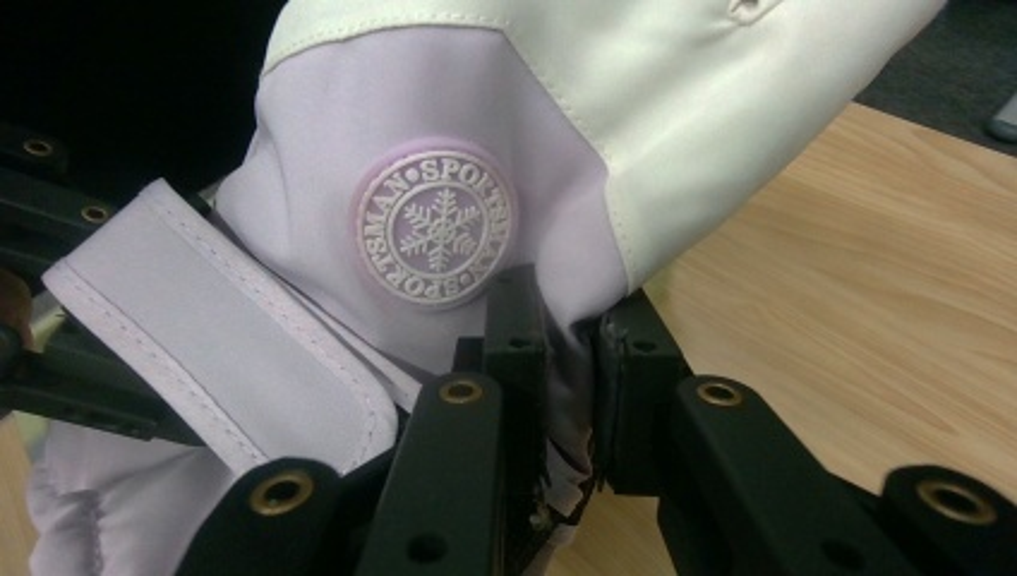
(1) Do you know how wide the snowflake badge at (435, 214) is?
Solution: Best guess: 2.6 centimeters.
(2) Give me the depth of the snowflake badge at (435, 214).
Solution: Maybe 8.9 centimeters.
